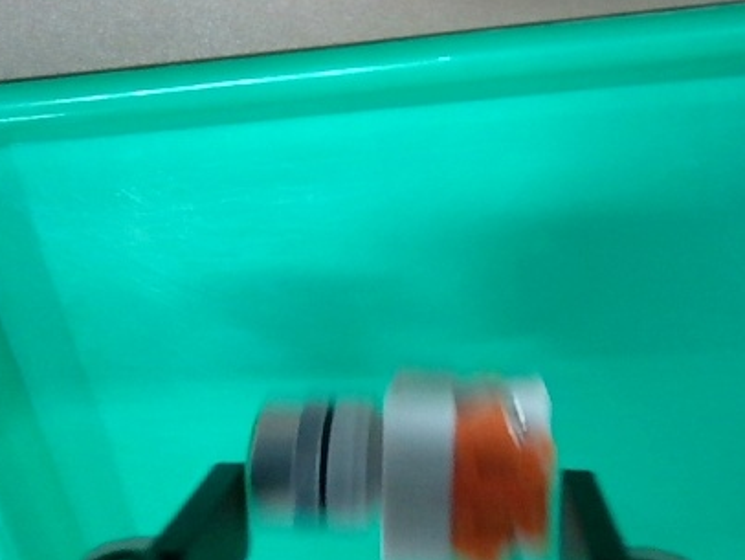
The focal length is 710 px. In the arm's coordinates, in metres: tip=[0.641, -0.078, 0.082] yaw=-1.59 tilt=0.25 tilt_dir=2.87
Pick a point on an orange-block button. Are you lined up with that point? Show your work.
Orange-block button: at (470, 469)
Spot straight below the gripper: (433, 354)
Error right in the picture ≈ 0.016 m
Error up in the picture ≈ 0.026 m (measured in the arm's xy plane; from this camera angle, the point appears below the landing spot)
Picture right, in the arm's axes = (cos(yaw), sin(yaw)) = (cos(-1.59), sin(-1.59)) = (-0.019, -1.000)
Picture up, in the arm's axes = (-sin(yaw), cos(yaw)) = (1.000, -0.019)
Move = error right · picture right + error up · picture up = 0.016 · (-0.019, -1.000) + 0.026 · (1.000, -0.019) = (0.026, -0.016) m
New position = tip + move = (0.641, -0.078) + (0.026, -0.016) = (0.667, -0.094) m
Length of the move = √(0.026² + (-0.016)²) = 0.031 m
Lined up (within 0.02 m)? 0.031 ≥ 0.02, so no
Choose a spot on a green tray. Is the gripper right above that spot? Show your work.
Green tray: at (406, 56)
Spot straight below the gripper: (433, 354)
Error right in the picture ≈ -0.002 m
Error up in the picture ≈ 0.102 m
Picture right, in the arm's axes = (cos(yaw), sin(yaw)) = (cos(-1.59), sin(-1.59)) = (-0.019, -1.000)
Picture up, in the arm's axes = (-sin(yaw), cos(yaw)) = (1.000, -0.019)
Move = error right · picture right + error up · picture up = -0.002 · (-0.019, -1.000) + 0.102 · (1.000, -0.019) = (0.102, 0.000) m
New position = tip + move = (0.641, -0.078) + (0.102, 0.000) = (0.743, -0.078) m
Length of the move = √(0.102² + 0.000²) = 0.102 m
Lined up (within 0.02 m)? 0.102 ≥ 0.02, so no
